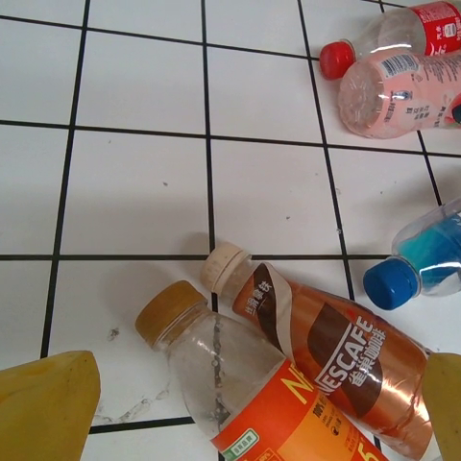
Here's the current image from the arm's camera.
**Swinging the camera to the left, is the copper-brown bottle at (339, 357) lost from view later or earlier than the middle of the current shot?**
earlier

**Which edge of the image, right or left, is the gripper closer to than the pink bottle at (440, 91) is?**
left

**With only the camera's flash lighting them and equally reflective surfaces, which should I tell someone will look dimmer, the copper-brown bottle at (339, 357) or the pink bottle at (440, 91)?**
the pink bottle

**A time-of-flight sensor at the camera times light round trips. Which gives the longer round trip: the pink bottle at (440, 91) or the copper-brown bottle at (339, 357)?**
the pink bottle

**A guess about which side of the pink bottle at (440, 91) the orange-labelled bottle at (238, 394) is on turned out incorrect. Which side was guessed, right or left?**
right

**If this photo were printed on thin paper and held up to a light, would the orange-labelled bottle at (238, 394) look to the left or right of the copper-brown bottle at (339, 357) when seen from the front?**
left

